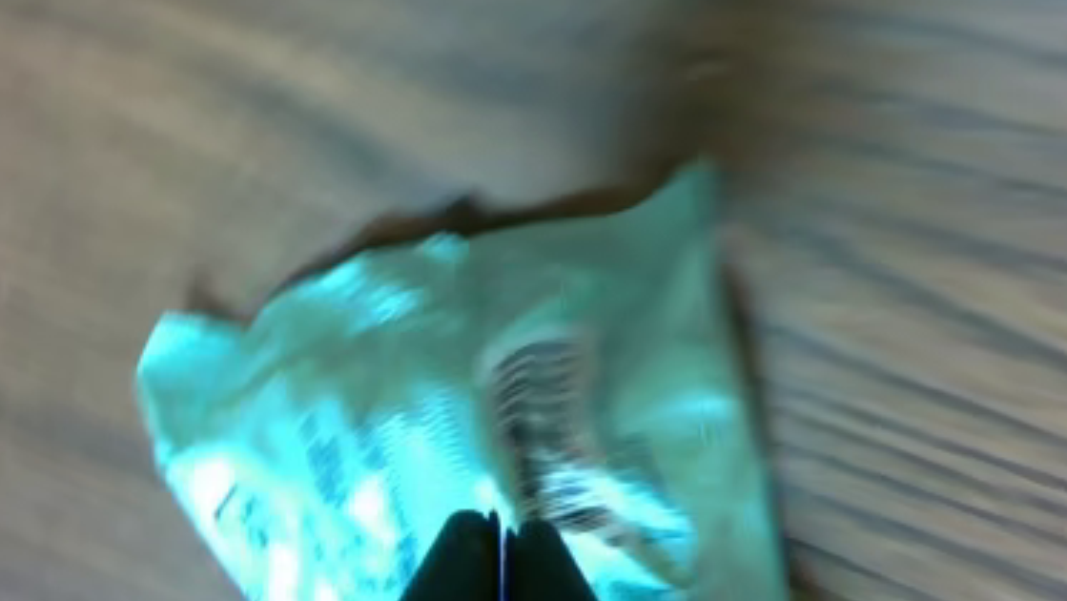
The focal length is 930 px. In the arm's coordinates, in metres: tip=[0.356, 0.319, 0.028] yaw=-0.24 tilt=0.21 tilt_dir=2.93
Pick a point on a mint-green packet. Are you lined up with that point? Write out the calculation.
Mint-green packet: pixel (493, 370)
Going straight down, the gripper lands at: (547, 420)
Gap right in the image: about -0.007 m
Gap up in the image: about 0.005 m
Image right, in the arm's axes = (cos(yaw), sin(yaw)) = (cos(-0.24), sin(-0.24)) = (0.971, -0.238)
Image up, in the arm's axes = (-sin(yaw), cos(yaw)) = (0.238, 0.971)
Move = gap right * image right + gap up * image up = -0.007 * (0.971, -0.238) + 0.005 * (0.238, 0.971) = (-0.006, 0.007) m
Target = tip + move = (0.356, 0.319) + (-0.006, 0.007) = (0.350, 0.326) m
Distance to move = sqrt((-0.006)^2 + 0.007^2) = 0.009 m
Lined up (within 0.02 m)? 0.009 < 0.02, so yes
